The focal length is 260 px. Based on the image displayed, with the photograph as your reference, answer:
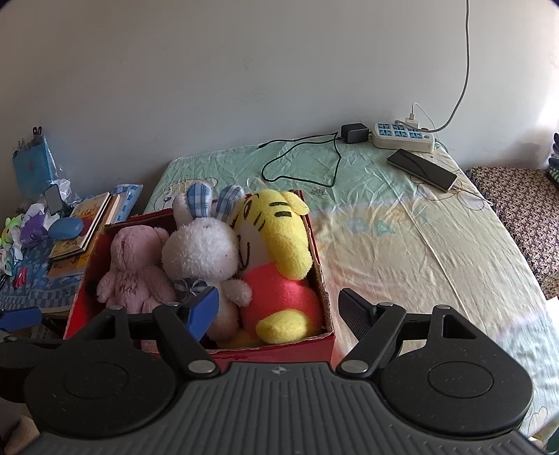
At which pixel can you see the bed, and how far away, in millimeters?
(402, 245), 396 millimeters

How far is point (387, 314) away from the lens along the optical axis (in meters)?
0.08

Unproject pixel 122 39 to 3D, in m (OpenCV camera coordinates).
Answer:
(-0.394, -0.469, 0.435)

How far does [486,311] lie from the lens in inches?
11.11

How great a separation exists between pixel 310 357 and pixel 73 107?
85.5 cm

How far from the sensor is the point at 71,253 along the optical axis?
0.47 metres

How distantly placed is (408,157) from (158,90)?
64.8cm

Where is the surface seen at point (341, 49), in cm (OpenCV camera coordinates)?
(14.9, -43.2, 52.0)

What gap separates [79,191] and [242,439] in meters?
1.02

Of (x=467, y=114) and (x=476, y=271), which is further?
(x=467, y=114)

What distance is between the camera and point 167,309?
87 millimetres

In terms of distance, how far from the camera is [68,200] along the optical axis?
650 mm

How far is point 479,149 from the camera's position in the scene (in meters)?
0.71

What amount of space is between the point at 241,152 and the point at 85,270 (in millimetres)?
496

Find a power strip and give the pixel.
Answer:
[402,137]

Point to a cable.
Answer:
(303, 178)

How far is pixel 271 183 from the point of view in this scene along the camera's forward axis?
1.826ft

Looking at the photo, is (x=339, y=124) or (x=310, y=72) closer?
(x=310, y=72)

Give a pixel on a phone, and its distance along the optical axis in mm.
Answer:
(421, 169), 516 mm

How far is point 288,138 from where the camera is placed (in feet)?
2.26

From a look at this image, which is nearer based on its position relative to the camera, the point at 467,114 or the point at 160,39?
the point at 160,39
